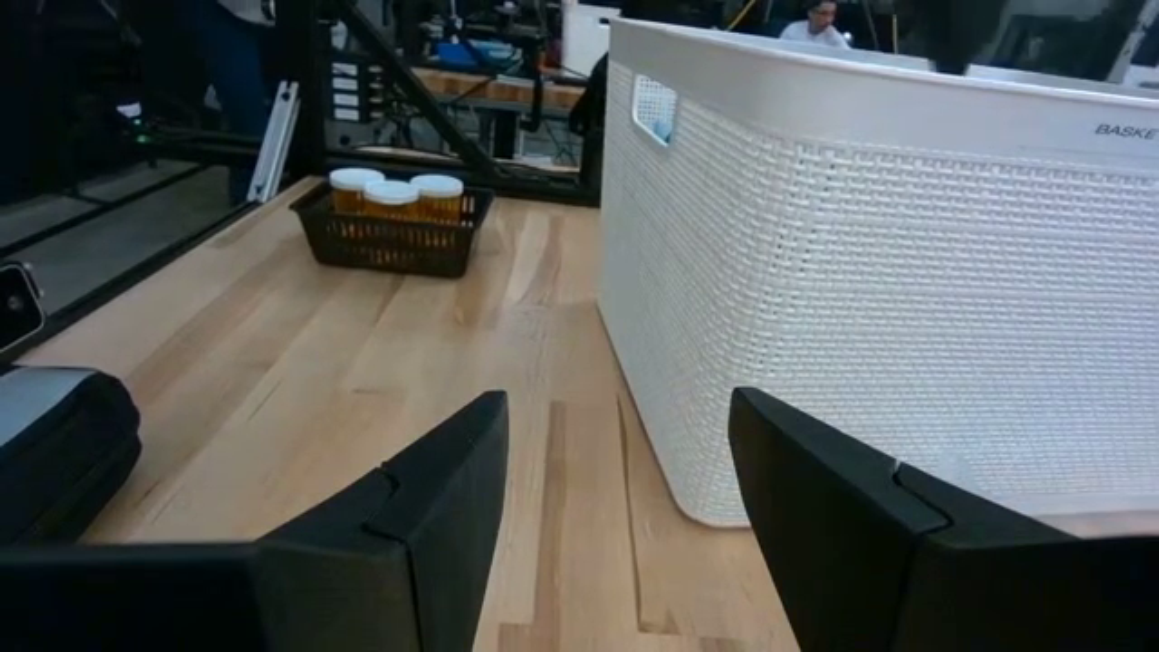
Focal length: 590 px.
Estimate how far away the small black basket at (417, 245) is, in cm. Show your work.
Physical size ≈ 13.9 cm
Edge pixels: (302, 227), (472, 233)
Apparent size = √((472 - 302)² + (233 - 227)²) = 170 px
Depth = focal length · physical size / apparent size = 590 · 13.9 / 170 = 48.2 cm
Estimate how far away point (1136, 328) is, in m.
0.245
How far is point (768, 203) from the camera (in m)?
0.205
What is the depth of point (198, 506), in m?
0.274
